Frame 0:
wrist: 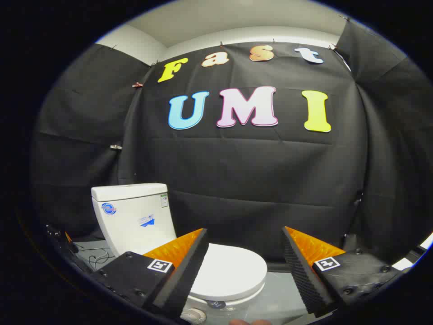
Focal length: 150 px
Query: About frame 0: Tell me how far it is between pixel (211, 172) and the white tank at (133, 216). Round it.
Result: Roughly 52 cm.
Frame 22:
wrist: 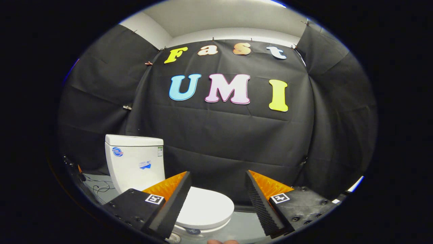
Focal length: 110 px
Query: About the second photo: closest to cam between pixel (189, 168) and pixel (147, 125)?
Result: Pixel (189, 168).
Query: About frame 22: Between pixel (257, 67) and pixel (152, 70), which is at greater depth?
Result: Pixel (152, 70).
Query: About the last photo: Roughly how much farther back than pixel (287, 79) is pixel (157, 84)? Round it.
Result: Roughly 20 cm.
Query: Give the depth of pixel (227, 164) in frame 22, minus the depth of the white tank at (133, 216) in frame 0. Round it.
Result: 31 cm.
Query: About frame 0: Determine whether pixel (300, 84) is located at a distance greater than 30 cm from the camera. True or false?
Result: True.
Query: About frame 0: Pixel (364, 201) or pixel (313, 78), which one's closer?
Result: Pixel (364, 201).
